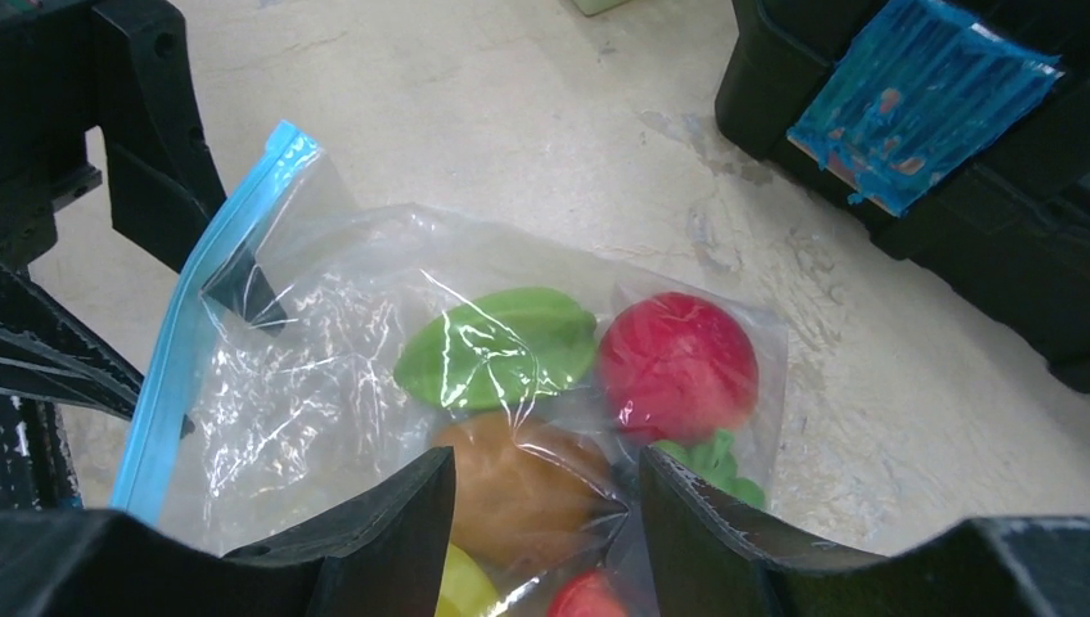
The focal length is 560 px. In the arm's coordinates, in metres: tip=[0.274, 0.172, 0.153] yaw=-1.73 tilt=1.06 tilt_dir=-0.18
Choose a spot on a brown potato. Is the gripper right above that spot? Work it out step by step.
Brown potato: pixel (531, 465)
Spot straight below the gripper: (539, 472)
Error right in the picture ≈ -0.003 m
Error up in the picture ≈ 0.002 m
Picture right, in the arm's axes = (cos(yaw), sin(yaw)) = (cos(-1.73), sin(-1.73)) = (-0.159, -0.987)
Picture up, in the arm's axes = (-sin(yaw), cos(yaw)) = (0.987, -0.159)
Move = error right × picture right + error up × picture up = -0.003 × (-0.159, -0.987) + 0.002 × (0.987, -0.159) = (0.002, 0.003) m
New position = tip + move = (0.274, 0.172) + (0.002, 0.003) = (0.276, 0.175) m
Distance to move = √(0.002² + 0.003²) = 0.004 m
Lined up (within 0.02 m)? 0.004 < 0.02, so yes
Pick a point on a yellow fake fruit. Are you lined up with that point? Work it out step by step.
Yellow fake fruit: pixel (467, 591)
Spot straight below the gripper: (539, 472)
Error right in the picture ≈ -0.029 m
Error up in the picture ≈ -0.046 m
Picture right, in the arm's axes = (cos(yaw), sin(yaw)) = (cos(-1.73), sin(-1.73)) = (-0.159, -0.987)
Picture up, in the arm's axes = (-sin(yaw), cos(yaw)) = (0.987, -0.159)
Move = error right × picture right + error up × picture up = -0.029 × (-0.159, -0.987) + (-0.046) × (0.987, -0.159) = (-0.041, 0.036) m
New position = tip + move = (0.274, 0.172) + (-0.041, 0.036) = (0.233, 0.208) m
Distance to move = √((-0.041)² + 0.036²) = 0.055 m
Lined up (within 0.02 m)? 0.055 ≥ 0.02, so no
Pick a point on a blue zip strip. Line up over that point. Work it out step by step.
Blue zip strip: pixel (187, 334)
Spot straight below the gripper: (539, 472)
Error right in the picture ≈ -0.121 m
Error up in the picture ≈ 0.042 m
Picture right, in the arm's axes = (cos(yaw), sin(yaw)) = (cos(-1.73), sin(-1.73)) = (-0.159, -0.987)
Picture up, in the arm's axes = (-sin(yaw), cos(yaw)) = (0.987, -0.159)
Move = error right × picture right + error up × picture up = -0.121 × (-0.159, -0.987) + 0.042 × (0.987, -0.159) = (0.061, 0.113) m
New position = tip + move = (0.274, 0.172) + (0.061, 0.113) = (0.335, 0.285) m
Distance to move = √(0.061² + 0.113²) = 0.128 m
Lined up before the move (within 0.02 m)? 0.128 ≥ 0.02, so no
